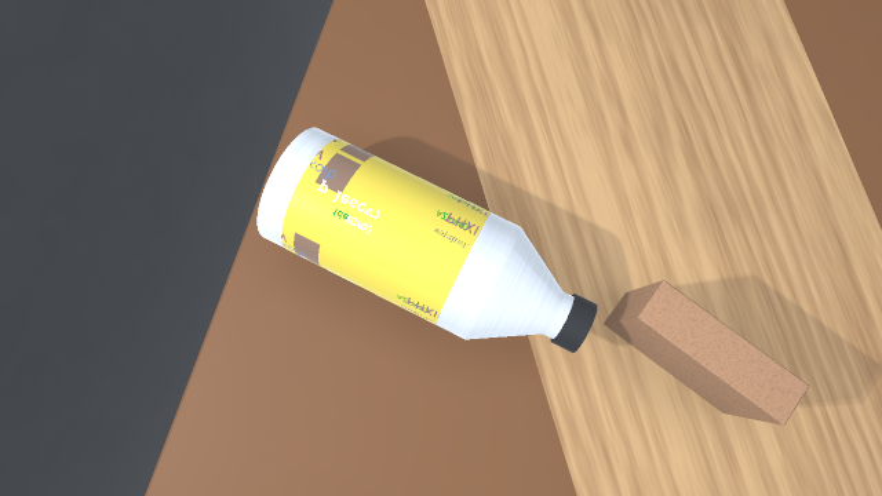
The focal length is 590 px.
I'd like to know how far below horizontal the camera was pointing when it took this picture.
80 degrees
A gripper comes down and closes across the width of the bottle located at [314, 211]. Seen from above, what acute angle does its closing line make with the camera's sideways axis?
65 degrees
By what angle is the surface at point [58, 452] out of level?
90 degrees
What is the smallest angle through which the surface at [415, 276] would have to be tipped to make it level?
33 degrees
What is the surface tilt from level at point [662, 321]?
1 degree
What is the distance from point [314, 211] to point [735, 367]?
22 cm
